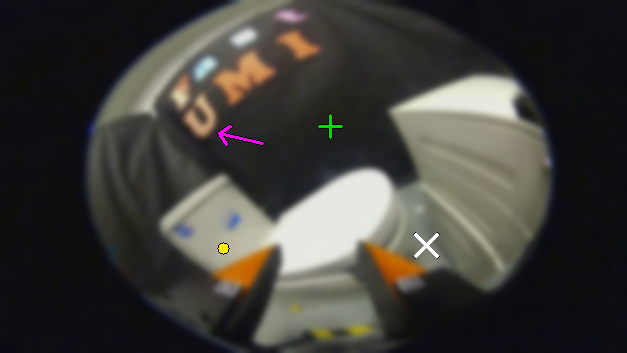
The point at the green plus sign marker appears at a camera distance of 105.6 cm.
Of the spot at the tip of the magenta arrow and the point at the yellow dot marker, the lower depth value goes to the point at the yellow dot marker.
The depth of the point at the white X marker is 47.3 cm.
